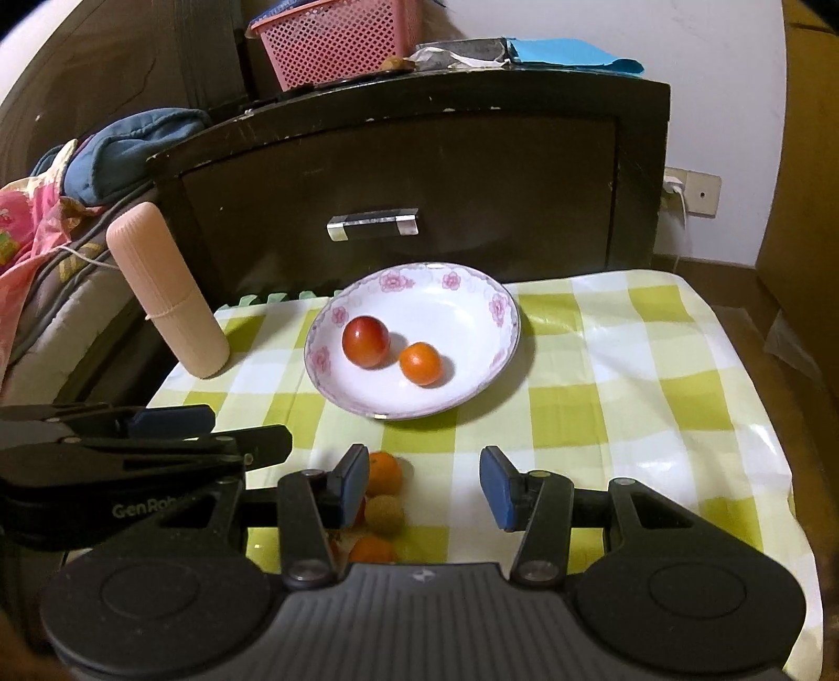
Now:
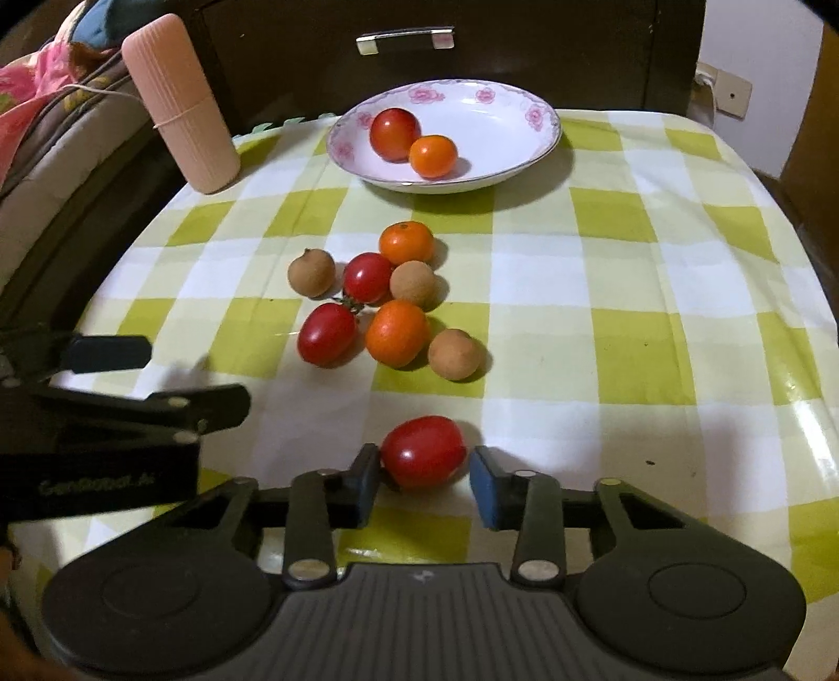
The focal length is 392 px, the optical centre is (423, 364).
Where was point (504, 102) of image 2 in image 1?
[469, 288]
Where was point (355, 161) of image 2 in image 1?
[331, 369]
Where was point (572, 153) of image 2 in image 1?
[534, 342]
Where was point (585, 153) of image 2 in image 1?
[546, 340]
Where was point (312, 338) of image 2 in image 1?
hidden
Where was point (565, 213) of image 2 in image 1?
[522, 423]
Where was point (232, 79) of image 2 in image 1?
[216, 250]
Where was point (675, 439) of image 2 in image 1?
hidden
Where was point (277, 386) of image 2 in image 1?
hidden
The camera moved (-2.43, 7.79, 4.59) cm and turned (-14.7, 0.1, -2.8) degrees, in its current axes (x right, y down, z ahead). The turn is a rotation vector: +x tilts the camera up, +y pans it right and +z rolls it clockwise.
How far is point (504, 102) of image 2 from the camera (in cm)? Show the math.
Match in image 1: (469, 288)
Lens distortion: too large to triangulate
Estimated depth ≈ 29.4 cm
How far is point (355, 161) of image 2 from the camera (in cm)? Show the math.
Match in image 1: (331, 369)
Lens distortion: too large to triangulate
Estimated depth ≈ 27.8 cm
